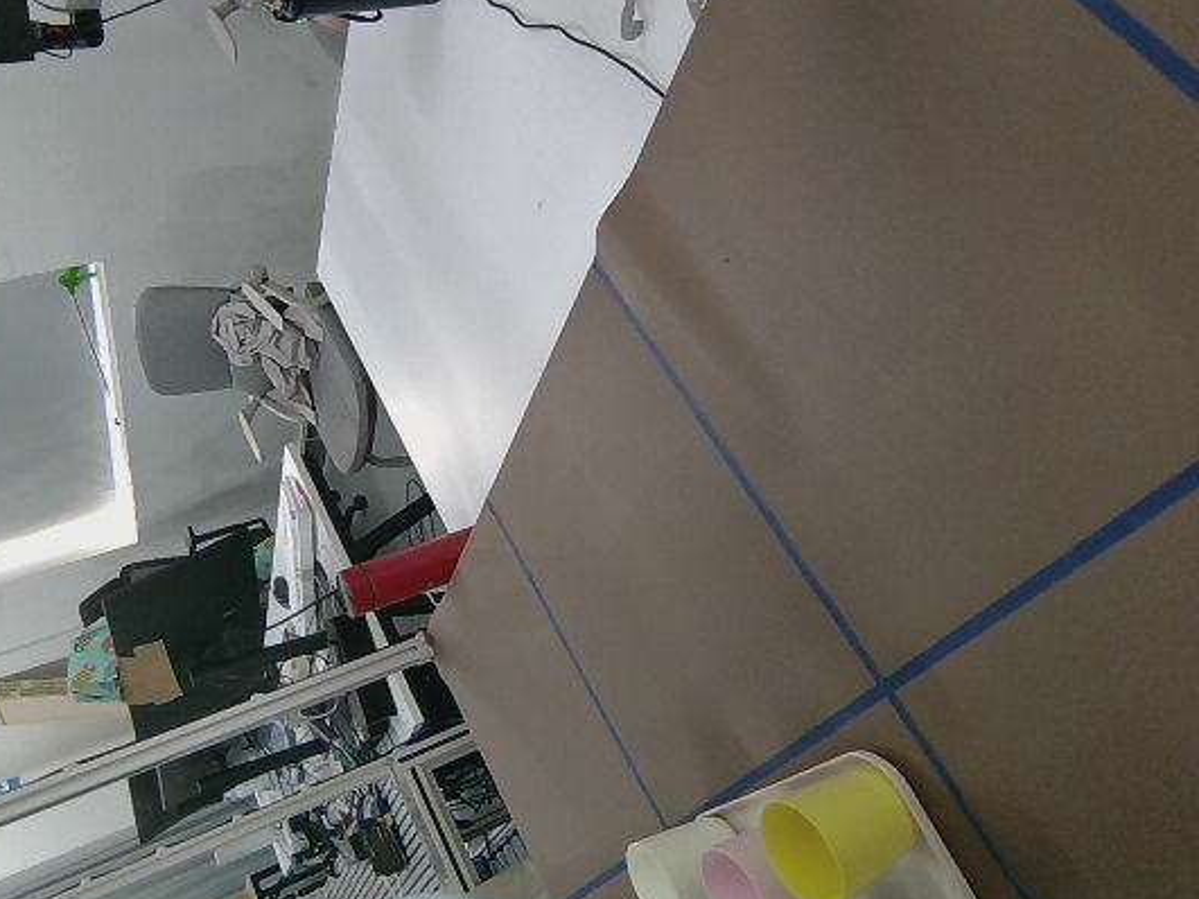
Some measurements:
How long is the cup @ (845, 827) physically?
9.6 centimetres
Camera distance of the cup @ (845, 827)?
66.6 centimetres
